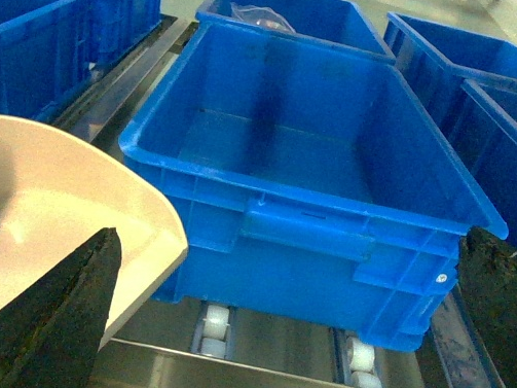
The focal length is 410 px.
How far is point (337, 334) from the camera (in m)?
0.406
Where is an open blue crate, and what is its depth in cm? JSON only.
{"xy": [312, 162], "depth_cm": 67.5}
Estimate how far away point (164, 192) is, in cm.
32.0
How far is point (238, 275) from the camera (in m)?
0.368
